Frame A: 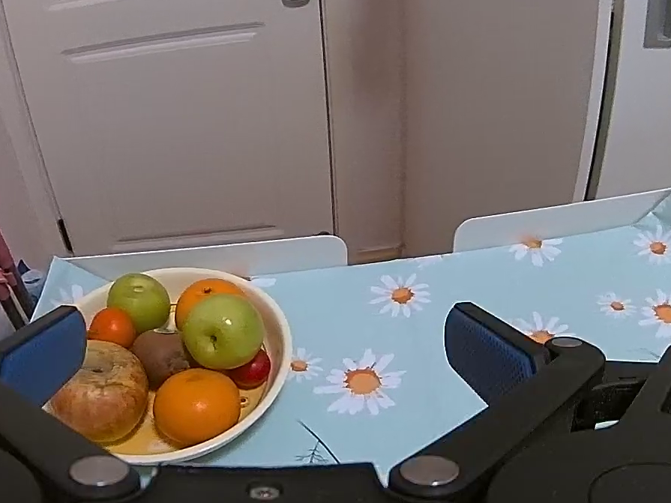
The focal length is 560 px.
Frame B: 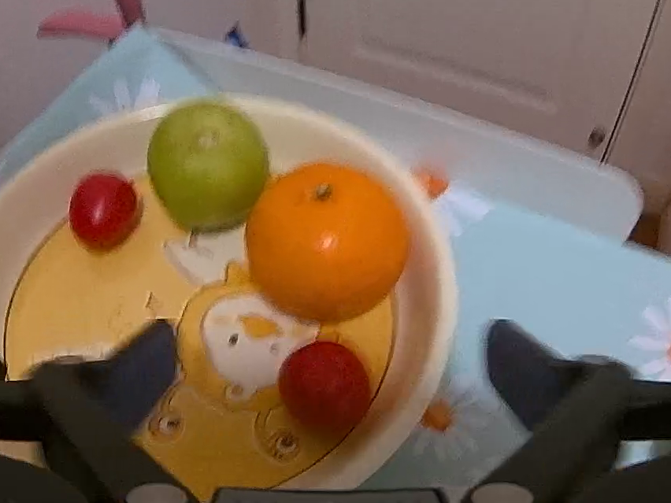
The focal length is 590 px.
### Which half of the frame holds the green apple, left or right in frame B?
left

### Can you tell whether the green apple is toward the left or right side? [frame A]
left

